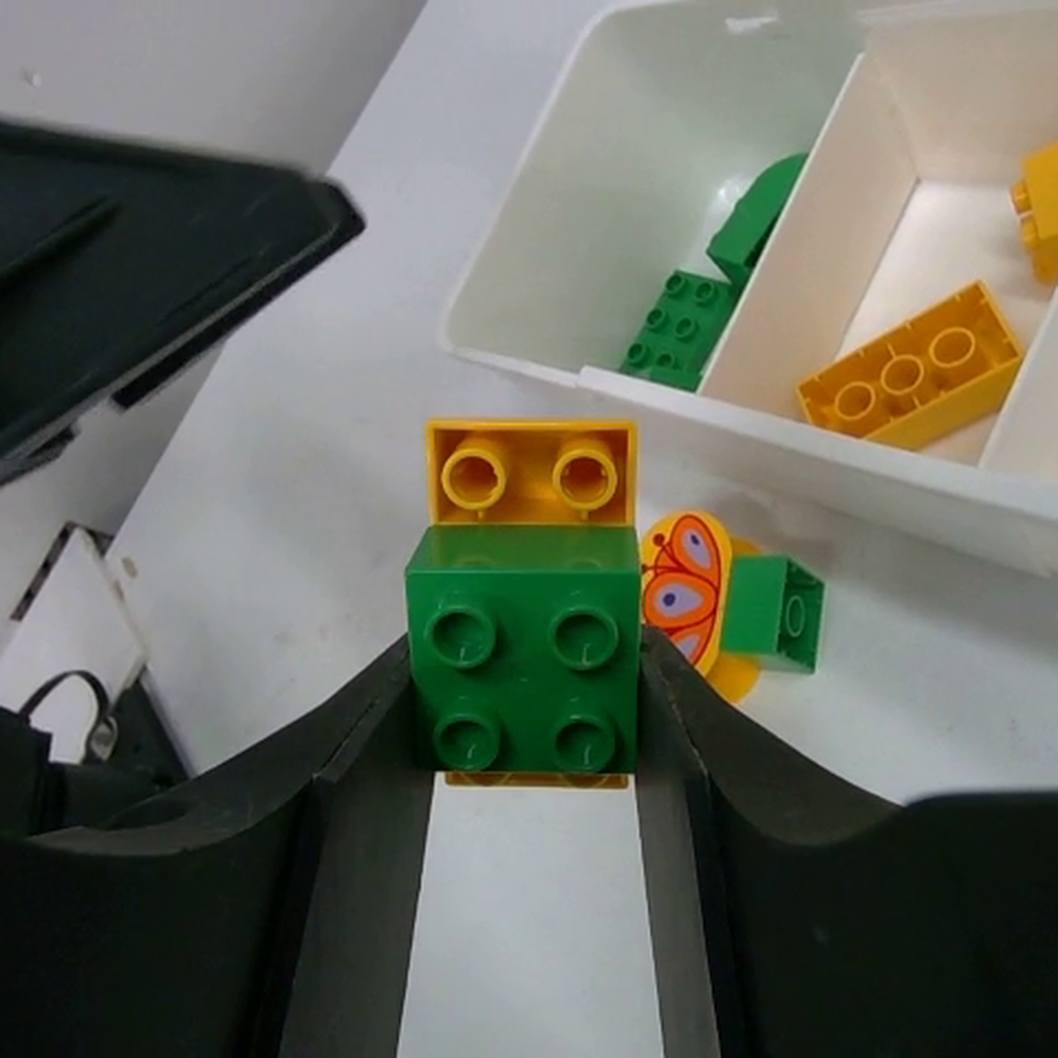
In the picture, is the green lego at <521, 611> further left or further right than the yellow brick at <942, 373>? Left
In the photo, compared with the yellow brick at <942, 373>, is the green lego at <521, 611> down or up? Down
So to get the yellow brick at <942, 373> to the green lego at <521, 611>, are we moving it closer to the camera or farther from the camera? Closer
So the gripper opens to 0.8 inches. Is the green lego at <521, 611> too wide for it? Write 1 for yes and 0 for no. 1
